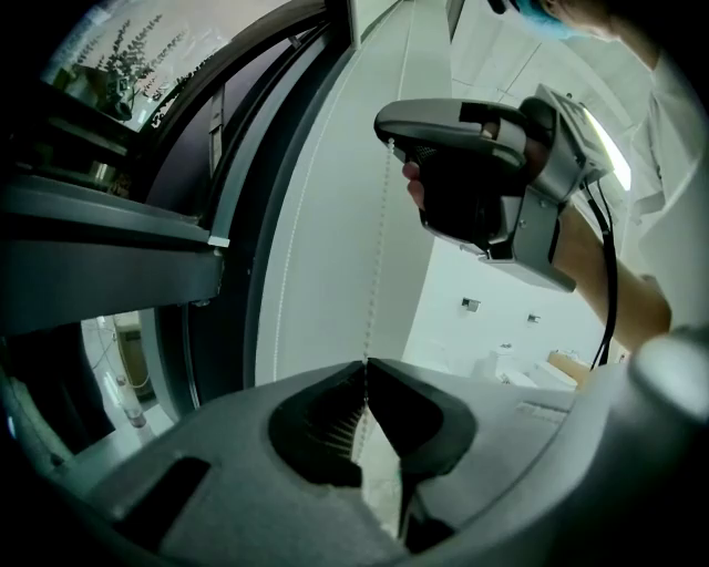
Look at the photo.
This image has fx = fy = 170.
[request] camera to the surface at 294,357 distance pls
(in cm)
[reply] Looking through the camera, the surface at 294,357 is about 25.4 cm away.
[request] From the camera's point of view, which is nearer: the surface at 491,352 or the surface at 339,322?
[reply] Depth-wise, of the surface at 491,352 and the surface at 339,322, the nearer is the surface at 339,322.
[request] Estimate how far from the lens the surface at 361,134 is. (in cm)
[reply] The range from the camera to the surface at 361,134 is 21.3 cm.
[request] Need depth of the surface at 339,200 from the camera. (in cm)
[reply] The depth of the surface at 339,200 is 22.4 cm.
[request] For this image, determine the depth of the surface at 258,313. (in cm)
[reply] The distance from the camera to the surface at 258,313 comes out to 23.3 cm.
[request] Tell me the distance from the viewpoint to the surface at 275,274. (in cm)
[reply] The surface at 275,274 lies at roughly 23.8 cm from the camera.
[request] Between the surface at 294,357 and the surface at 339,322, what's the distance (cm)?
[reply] The straight-line distance between the surface at 294,357 and the surface at 339,322 is 10.3 cm.
